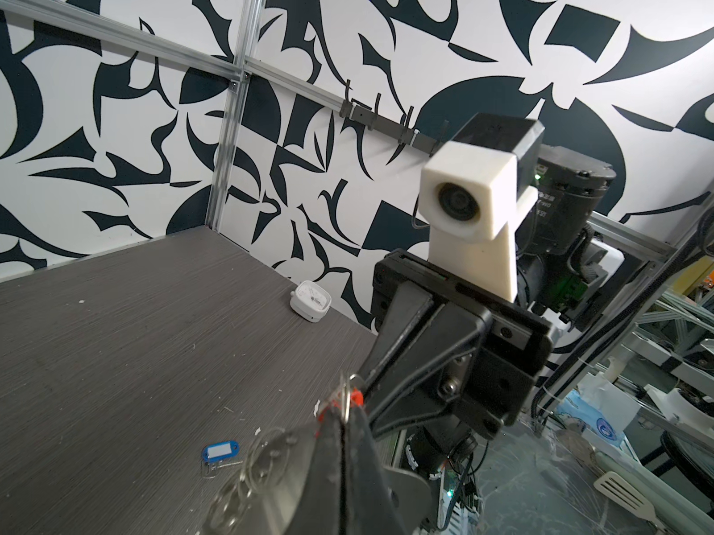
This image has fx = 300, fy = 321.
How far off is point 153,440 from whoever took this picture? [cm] About 39.8cm.
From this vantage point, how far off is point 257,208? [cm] About 88.4cm.
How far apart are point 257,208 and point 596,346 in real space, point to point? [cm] About 89.5cm.
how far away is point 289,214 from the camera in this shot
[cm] About 85.3cm.
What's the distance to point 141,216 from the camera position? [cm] About 70.8cm.
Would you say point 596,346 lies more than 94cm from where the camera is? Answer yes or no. No.
